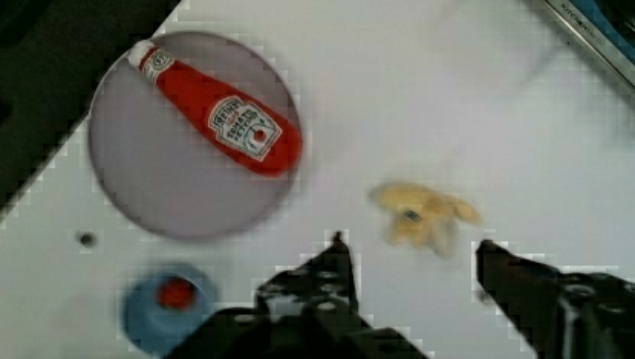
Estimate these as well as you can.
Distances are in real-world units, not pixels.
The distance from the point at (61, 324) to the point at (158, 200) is 18.8 cm.
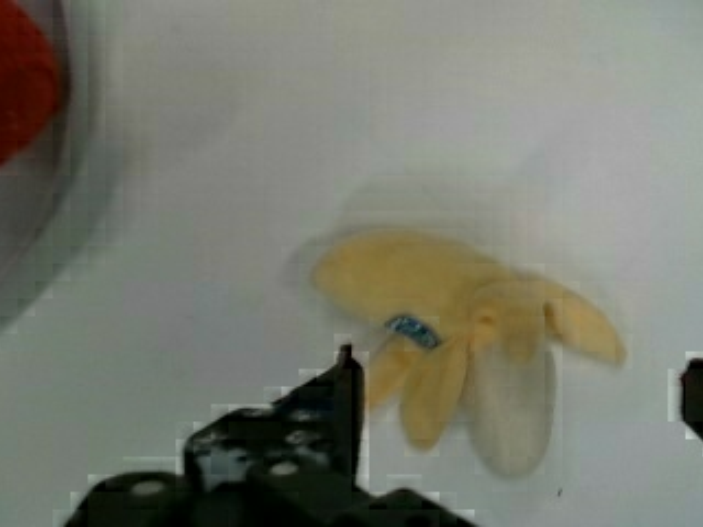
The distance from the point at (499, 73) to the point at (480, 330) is 10.3 cm.
